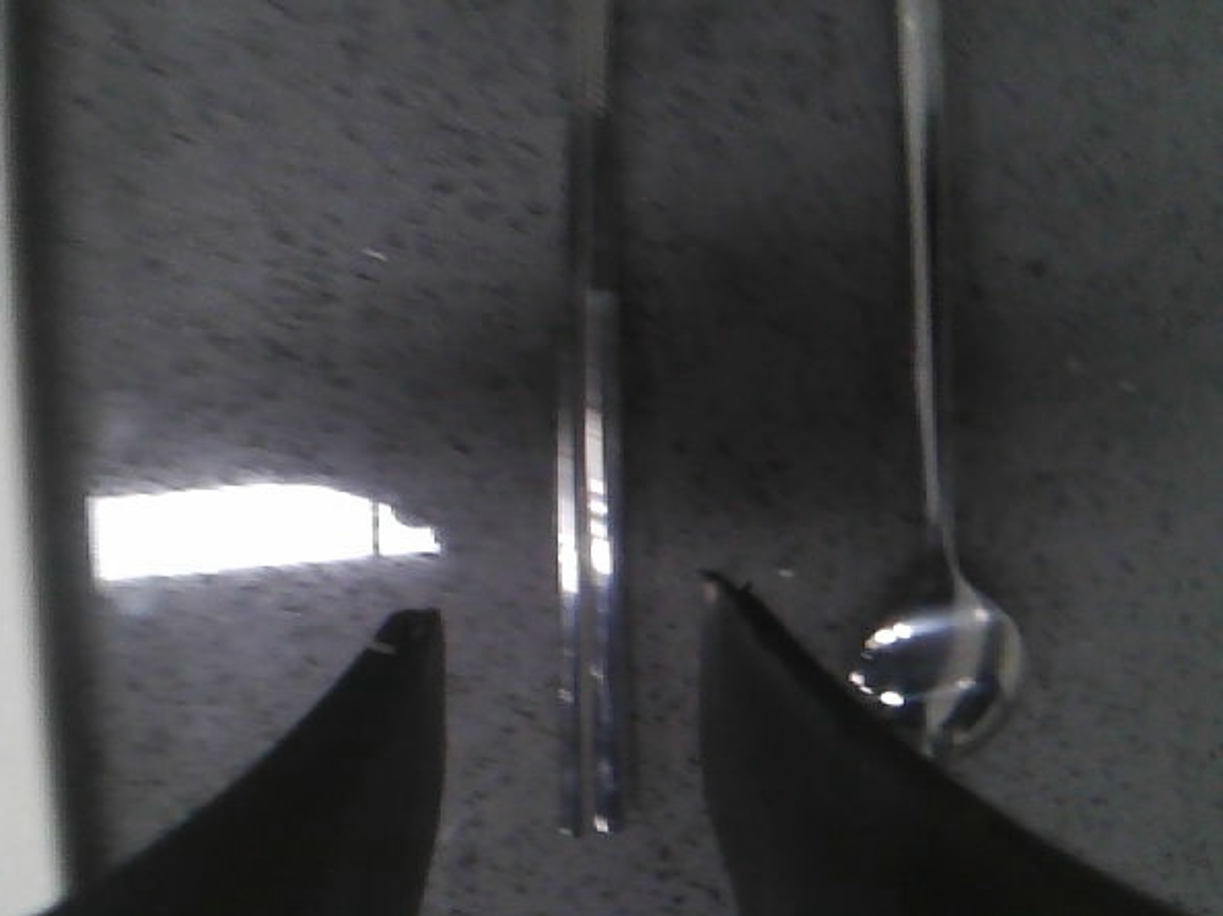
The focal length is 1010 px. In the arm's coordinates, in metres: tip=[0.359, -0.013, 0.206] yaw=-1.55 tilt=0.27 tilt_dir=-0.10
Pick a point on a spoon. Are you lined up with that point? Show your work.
Spoon: at (941, 665)
Going straight down, the gripper lands at: (565, 522)
Offset right in the image ≈ 0.078 m
Offset up in the image ≈ -0.034 m
Image right, in the arm's axes = (cos(yaw), sin(yaw)) = (cos(-1.55), sin(-1.55)) = (0.021, -1.000)
Image up, in the arm's axes = (-sin(yaw), cos(yaw)) = (1.000, 0.021)
Move = offset right × image right + offset up × image up = 0.078 × (0.021, -1.000) + (-0.034) × (1.000, 0.021) = (-0.032, -0.079) m
Goal = tip + move = (0.359, -0.013) + (-0.032, -0.079) = (0.327, -0.092) m
Length of the move = √((-0.032)² + (-0.079)²) = 0.085 m
Lined up (within 0.02 m)? 0.085 ≥ 0.02, so no
